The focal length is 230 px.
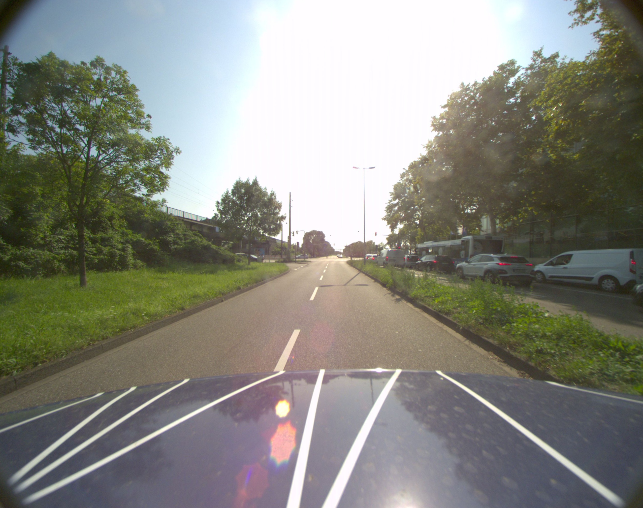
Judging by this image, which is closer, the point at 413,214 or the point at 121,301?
the point at 121,301

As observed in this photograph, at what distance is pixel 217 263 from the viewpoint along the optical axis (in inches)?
765

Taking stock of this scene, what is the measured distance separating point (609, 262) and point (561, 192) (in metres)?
9.32

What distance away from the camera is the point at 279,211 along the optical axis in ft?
73.2

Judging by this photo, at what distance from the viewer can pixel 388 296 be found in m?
8.59

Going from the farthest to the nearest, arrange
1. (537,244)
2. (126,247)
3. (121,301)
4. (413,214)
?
1. (537,244)
2. (413,214)
3. (126,247)
4. (121,301)

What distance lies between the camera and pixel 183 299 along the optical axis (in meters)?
7.20

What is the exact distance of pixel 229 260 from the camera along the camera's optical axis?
21.7 metres

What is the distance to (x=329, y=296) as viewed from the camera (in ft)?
29.1

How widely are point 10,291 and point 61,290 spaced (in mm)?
995

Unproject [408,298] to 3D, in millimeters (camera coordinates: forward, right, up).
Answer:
(7243, 2750, -1342)

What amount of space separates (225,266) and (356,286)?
12983mm

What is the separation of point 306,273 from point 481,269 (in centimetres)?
1216

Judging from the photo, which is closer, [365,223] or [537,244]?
[365,223]

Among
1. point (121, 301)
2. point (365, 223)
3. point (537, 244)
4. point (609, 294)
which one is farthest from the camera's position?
point (537, 244)

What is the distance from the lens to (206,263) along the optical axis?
18.5 m

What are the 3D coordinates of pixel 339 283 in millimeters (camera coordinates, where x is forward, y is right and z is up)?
(12453, 925, -1502)

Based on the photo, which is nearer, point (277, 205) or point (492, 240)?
point (492, 240)

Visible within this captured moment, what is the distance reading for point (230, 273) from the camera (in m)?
14.1

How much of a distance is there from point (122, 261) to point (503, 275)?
722 inches

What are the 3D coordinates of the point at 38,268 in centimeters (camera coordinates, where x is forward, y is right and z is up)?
(813, -1024, -42)

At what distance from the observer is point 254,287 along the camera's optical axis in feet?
35.5

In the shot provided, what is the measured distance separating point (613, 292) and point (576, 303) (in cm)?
353
